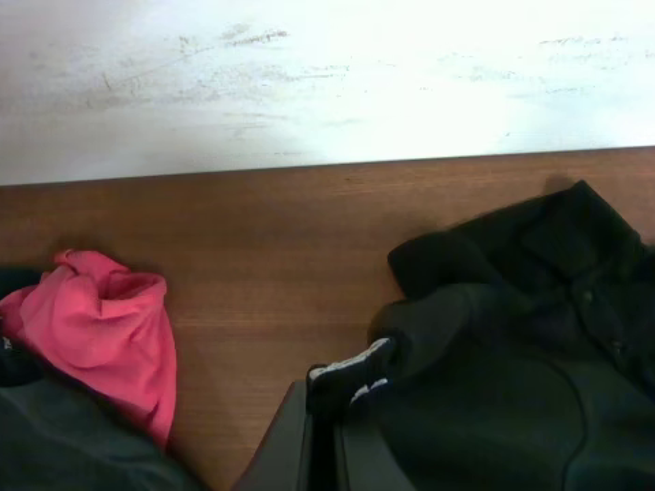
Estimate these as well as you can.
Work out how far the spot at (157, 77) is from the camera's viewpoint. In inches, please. 11.6 in.
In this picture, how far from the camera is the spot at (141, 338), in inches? 14.4 in.
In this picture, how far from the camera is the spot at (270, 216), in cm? 41.4 cm.
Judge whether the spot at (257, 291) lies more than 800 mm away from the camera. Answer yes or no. No.
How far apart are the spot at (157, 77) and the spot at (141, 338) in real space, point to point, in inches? 8.1 in.
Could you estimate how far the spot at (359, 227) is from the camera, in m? 0.403 m.
